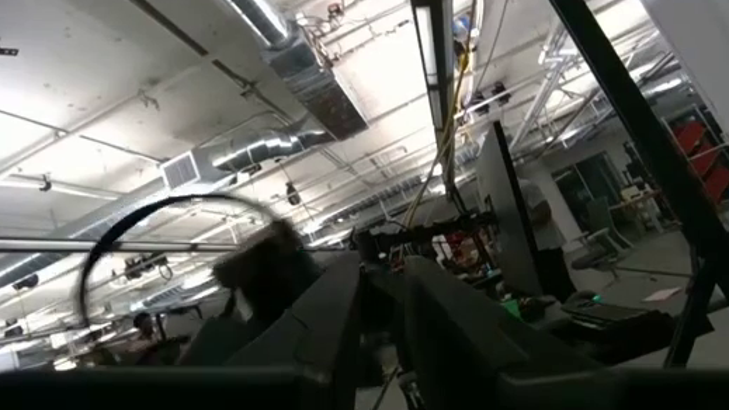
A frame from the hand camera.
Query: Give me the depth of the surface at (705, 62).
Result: Depth: 3.557 m.
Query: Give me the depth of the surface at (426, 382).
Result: Depth: 0.087 m.
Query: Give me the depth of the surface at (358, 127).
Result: Depth: 4.208 m.
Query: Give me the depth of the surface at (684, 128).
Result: Depth: 4.857 m.
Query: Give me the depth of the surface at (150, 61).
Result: Depth: 2.947 m.
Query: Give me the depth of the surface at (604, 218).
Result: Depth: 5.005 m.
